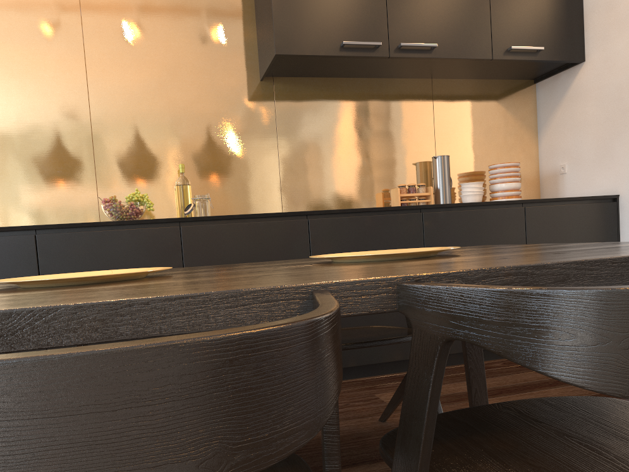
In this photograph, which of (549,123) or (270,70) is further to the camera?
(549,123)

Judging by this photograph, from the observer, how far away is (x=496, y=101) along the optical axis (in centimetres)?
393

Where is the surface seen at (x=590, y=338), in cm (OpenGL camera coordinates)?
(25, -9, -51)

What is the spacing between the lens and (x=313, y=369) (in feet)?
1.43

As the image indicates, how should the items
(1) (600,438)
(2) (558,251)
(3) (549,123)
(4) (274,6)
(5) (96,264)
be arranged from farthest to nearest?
1. (3) (549,123)
2. (4) (274,6)
3. (5) (96,264)
4. (2) (558,251)
5. (1) (600,438)

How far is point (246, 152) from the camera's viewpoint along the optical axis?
3.46m

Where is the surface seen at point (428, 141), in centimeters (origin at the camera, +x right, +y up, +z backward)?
(76, 63, -378)

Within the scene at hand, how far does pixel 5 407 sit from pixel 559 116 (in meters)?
4.00

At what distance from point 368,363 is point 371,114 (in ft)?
5.41

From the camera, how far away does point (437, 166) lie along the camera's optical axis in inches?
143

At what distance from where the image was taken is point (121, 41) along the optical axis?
3.29 metres

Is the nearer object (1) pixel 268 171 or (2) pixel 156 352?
(2) pixel 156 352

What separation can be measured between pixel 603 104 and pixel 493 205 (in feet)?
3.30

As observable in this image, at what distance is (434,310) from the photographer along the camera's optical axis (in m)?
0.65

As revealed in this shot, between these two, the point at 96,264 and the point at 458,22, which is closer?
the point at 96,264

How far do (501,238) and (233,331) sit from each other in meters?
2.94

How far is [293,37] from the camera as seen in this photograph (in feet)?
10.1

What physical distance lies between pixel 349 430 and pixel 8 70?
104 inches

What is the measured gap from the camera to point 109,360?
35cm

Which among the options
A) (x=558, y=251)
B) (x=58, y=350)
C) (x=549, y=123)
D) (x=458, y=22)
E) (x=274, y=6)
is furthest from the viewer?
(x=549, y=123)

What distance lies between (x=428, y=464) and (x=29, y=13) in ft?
11.0

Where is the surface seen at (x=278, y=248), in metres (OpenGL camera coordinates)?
(-0.18, -0.06, -2.78)

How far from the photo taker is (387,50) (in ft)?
10.5
